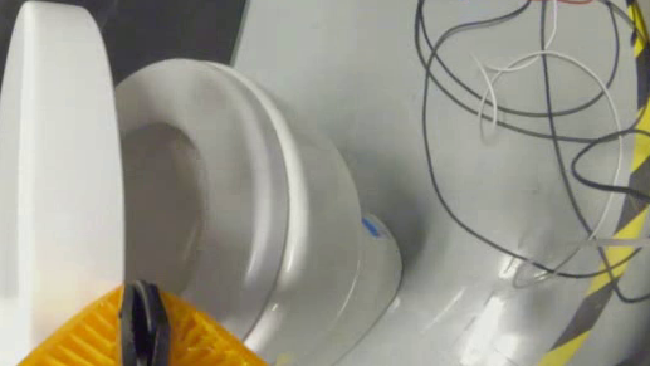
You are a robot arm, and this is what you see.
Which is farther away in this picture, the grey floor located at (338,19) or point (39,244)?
The grey floor located at (338,19) is the more distant one.
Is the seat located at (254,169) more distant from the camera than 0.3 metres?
No
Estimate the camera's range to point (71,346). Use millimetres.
89 millimetres or so.
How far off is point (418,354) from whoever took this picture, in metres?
0.495 metres.
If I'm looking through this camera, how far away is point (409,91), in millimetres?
621 millimetres or so.
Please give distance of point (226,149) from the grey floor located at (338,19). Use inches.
About 23.5 inches, straight-line.
